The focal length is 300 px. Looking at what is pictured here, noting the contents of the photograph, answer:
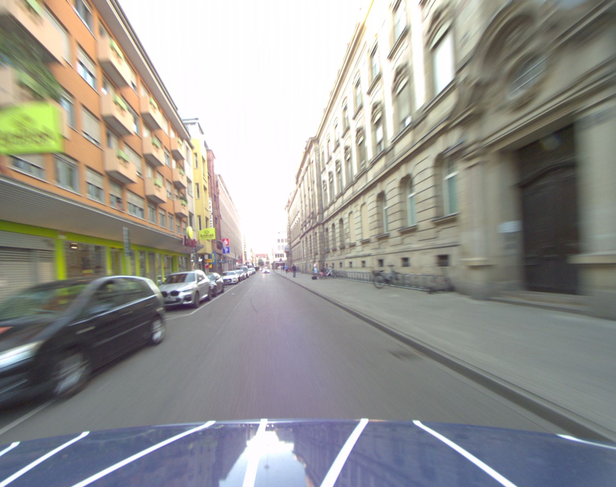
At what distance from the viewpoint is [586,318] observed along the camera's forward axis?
22.3 feet

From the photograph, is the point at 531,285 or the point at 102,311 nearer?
the point at 102,311

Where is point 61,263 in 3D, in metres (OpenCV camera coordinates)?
(-9.53, 0.74, 10.15)

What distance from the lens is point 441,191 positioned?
14261 millimetres

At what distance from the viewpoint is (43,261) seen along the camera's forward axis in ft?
30.8

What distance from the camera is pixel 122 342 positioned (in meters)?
4.45

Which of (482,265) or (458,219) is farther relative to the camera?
(458,219)

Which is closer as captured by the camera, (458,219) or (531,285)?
(531,285)

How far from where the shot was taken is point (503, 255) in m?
9.41

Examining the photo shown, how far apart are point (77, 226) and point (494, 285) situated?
14.2 meters

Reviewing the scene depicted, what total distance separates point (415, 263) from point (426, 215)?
234cm

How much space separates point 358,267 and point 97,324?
2148 cm

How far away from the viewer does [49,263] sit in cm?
957

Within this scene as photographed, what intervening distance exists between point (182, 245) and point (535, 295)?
21.5 meters

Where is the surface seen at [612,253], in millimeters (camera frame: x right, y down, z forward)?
(5549, 249, 6464)

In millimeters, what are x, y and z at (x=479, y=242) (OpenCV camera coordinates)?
(5019, 45, 9866)

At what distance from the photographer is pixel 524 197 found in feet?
30.8

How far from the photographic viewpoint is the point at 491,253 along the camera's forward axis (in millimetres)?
9706

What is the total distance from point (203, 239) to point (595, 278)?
27.2 meters

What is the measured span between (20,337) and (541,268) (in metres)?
11.2

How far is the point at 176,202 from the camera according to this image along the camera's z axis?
24.9 metres

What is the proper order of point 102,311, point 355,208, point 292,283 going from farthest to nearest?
point 292,283 → point 355,208 → point 102,311

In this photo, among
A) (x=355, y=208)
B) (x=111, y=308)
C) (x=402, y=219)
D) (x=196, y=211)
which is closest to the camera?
(x=111, y=308)
